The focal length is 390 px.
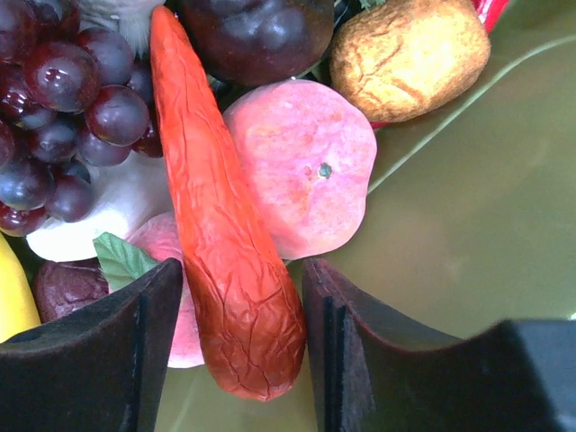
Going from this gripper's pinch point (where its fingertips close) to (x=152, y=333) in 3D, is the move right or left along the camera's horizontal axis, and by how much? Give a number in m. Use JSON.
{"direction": "left", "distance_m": 0.018}

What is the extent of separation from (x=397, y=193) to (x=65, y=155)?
147 mm

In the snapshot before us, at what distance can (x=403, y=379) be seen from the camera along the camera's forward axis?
0.05 metres

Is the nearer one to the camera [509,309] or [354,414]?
[354,414]

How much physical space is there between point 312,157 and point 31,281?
15.6cm

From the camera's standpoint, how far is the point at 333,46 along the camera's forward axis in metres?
0.18

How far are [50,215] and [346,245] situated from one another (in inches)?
5.30

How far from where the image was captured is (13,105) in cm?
11.9

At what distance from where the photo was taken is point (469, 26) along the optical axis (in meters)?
0.17

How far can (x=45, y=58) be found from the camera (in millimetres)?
108

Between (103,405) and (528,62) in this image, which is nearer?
(103,405)

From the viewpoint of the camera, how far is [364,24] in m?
0.17

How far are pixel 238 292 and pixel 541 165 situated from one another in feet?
0.40

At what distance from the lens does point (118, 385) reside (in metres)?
0.08

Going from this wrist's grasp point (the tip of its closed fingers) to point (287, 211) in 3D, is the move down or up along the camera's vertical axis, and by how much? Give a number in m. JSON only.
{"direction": "up", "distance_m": 0.021}

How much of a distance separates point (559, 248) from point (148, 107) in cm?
14.3

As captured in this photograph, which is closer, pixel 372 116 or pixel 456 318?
pixel 456 318

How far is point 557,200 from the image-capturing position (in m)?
0.14

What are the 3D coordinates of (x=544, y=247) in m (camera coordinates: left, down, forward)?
(-0.083, 0.010, 0.131)

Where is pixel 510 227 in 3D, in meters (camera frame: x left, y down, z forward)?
(-0.079, 0.004, 0.143)

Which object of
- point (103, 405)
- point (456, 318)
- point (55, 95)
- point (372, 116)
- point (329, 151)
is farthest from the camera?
point (372, 116)

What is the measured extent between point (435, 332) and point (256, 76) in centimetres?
12.1

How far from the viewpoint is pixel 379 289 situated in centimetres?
16.3

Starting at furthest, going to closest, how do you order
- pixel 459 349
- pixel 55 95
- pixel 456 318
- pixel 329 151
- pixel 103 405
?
pixel 329 151, pixel 456 318, pixel 55 95, pixel 103 405, pixel 459 349

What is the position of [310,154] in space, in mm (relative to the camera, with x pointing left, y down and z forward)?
(-9, -25, 159)

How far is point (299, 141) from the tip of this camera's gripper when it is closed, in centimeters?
5.3

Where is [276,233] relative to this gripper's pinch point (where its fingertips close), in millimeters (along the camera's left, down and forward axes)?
(-13, -12, 11)
